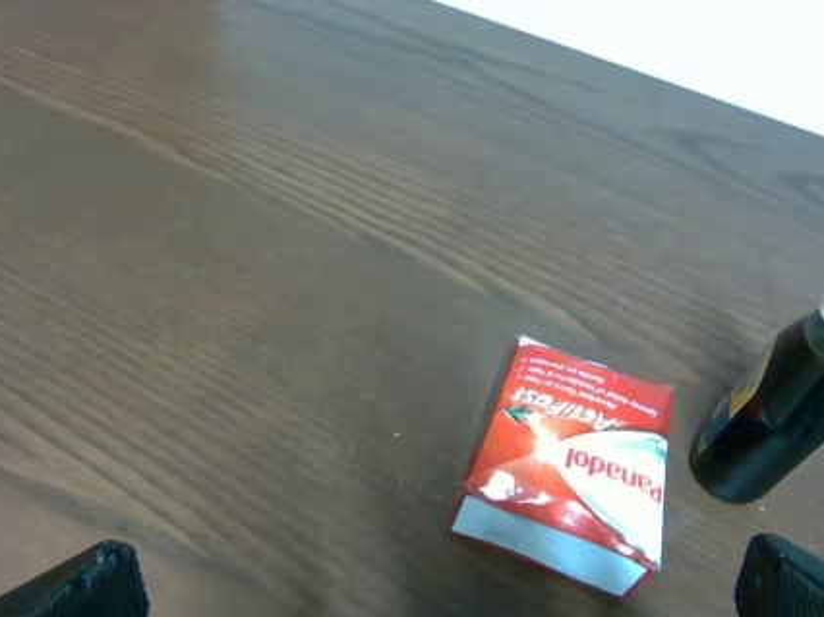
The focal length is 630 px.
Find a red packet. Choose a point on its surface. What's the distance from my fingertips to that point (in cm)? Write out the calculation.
Where the fingertips would meet: at (420, 572), depth: about 9.5 cm
Red packet: at (565, 484), depth: about 22.1 cm
Ahead = object depth - fingertip depth = 22.1 - 9.5 = 12.6 cm
Right of the fingertips: about 5.0 cm
Down from the fingertips: about 1.4 cm
Distance = sqrt(ahead^2 + right^2 + down^2) = sqrt(12.6^2 + 5.0^2 + 1.4^2) = 13.6 cm
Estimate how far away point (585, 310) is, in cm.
33.4
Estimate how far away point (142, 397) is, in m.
0.258
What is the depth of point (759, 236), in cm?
40.7
